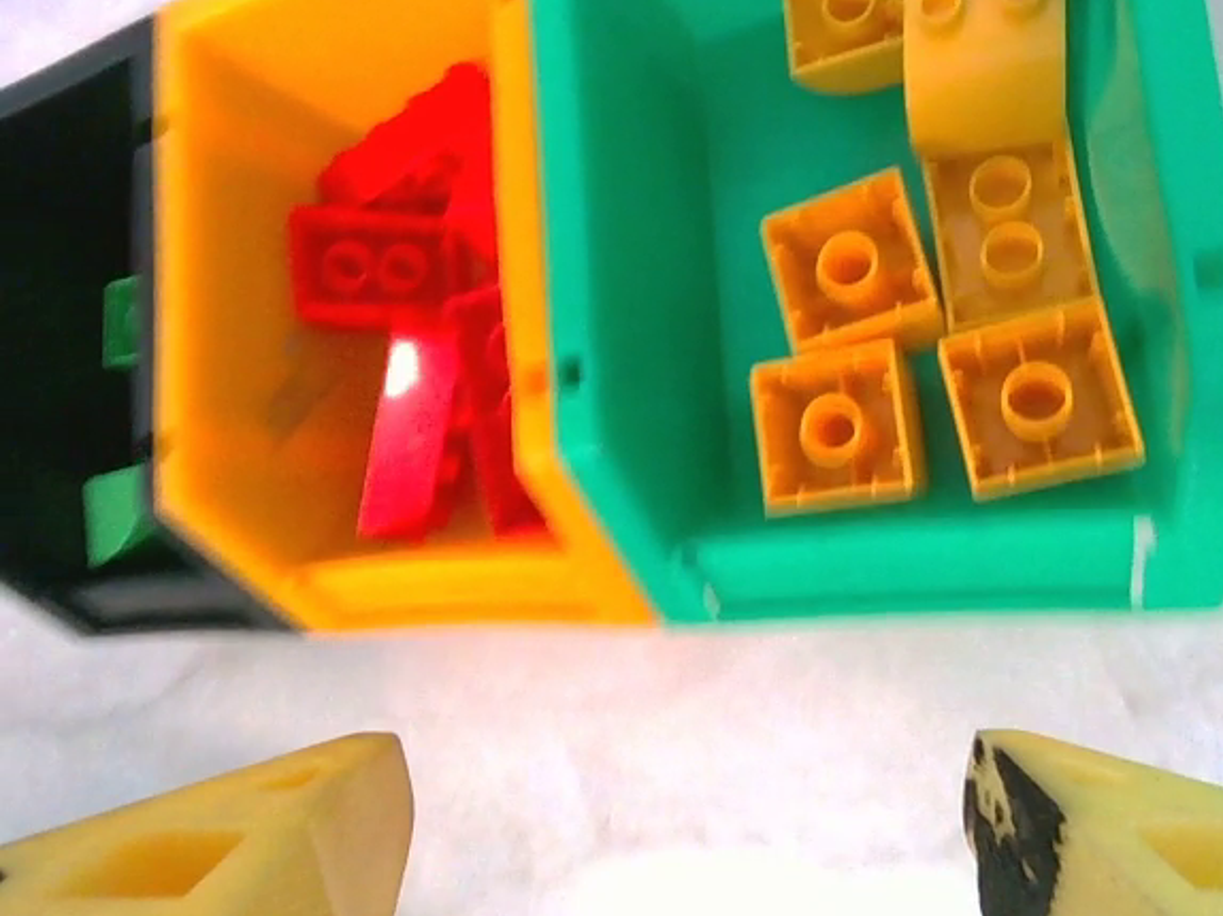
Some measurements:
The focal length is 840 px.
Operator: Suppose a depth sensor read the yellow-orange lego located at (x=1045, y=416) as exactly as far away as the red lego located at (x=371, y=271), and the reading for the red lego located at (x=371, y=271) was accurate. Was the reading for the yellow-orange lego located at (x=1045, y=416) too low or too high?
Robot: too high
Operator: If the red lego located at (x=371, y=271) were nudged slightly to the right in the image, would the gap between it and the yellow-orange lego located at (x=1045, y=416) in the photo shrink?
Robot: yes
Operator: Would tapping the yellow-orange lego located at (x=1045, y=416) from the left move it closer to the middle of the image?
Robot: no
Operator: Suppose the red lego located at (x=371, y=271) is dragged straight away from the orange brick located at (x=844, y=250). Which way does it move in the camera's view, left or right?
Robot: left
